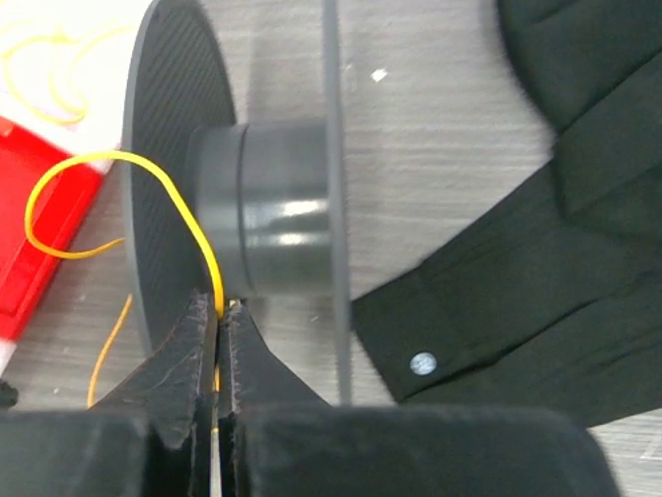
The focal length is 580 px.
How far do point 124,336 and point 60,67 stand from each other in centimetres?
20.0

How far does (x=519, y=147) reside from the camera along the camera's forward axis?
0.37m

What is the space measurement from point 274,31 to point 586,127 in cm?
20.2

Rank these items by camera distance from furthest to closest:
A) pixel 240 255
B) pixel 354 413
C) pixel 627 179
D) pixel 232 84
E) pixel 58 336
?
1. pixel 232 84
2. pixel 58 336
3. pixel 627 179
4. pixel 240 255
5. pixel 354 413

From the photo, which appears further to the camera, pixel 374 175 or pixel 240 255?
pixel 374 175

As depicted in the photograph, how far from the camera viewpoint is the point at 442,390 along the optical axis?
0.34 m

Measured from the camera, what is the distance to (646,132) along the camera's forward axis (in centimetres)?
33.8

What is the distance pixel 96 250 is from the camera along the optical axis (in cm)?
36.9

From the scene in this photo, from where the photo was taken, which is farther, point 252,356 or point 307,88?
point 307,88

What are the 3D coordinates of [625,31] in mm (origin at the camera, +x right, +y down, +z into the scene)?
(157, -118, 342)

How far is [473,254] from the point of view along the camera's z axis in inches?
14.15

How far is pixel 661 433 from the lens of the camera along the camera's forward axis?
34.1 centimetres

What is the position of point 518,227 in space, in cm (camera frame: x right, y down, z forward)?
(10.7, -1.2, 36.0)

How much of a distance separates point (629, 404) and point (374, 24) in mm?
271

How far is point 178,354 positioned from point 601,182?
0.30 metres

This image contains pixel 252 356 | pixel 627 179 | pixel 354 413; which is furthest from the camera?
pixel 627 179

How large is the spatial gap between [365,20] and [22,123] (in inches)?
9.08

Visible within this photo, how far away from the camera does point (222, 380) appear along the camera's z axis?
0.310ft

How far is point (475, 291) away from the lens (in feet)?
1.16

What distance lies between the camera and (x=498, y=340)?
34.8 cm

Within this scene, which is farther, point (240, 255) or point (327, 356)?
point (327, 356)

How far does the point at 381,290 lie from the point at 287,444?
1.064 ft

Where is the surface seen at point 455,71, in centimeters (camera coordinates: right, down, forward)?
(7.7, -11.2, 38.3)
